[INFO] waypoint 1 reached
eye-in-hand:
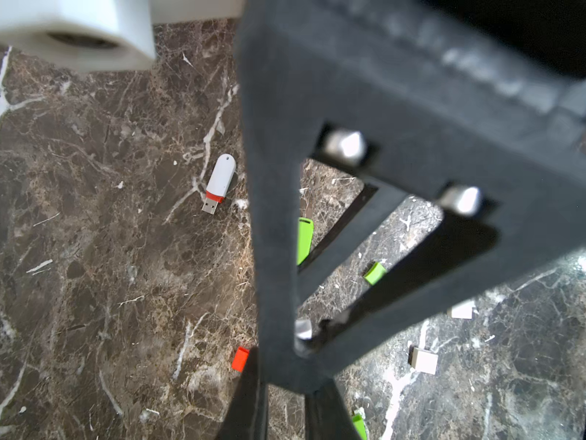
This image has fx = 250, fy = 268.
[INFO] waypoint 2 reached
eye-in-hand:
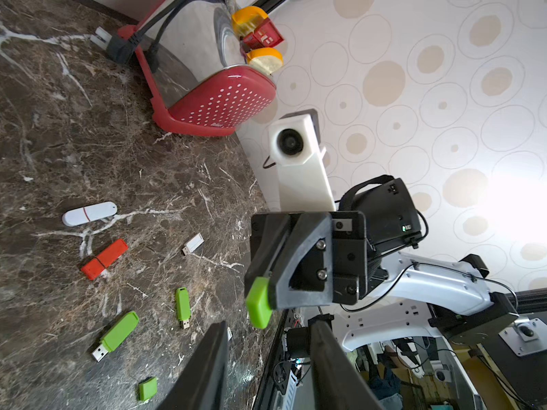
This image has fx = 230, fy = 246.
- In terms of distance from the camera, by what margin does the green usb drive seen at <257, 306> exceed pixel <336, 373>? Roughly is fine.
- 5 cm.
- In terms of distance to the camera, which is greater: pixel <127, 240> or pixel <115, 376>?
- Pixel <127, 240>.
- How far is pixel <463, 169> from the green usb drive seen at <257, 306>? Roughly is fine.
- 77 cm.
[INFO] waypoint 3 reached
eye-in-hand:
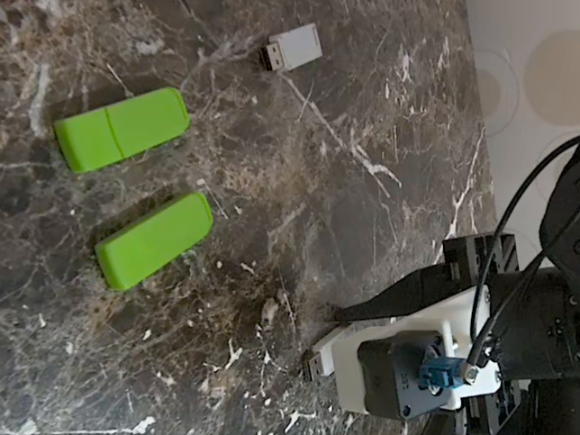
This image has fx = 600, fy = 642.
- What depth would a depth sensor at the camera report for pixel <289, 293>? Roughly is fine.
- 34 cm.
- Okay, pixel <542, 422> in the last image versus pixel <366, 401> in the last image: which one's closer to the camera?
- Pixel <366, 401> in the last image.
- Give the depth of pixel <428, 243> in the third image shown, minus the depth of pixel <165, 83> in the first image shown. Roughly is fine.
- 28 cm.
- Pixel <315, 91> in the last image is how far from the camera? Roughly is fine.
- 38 cm.
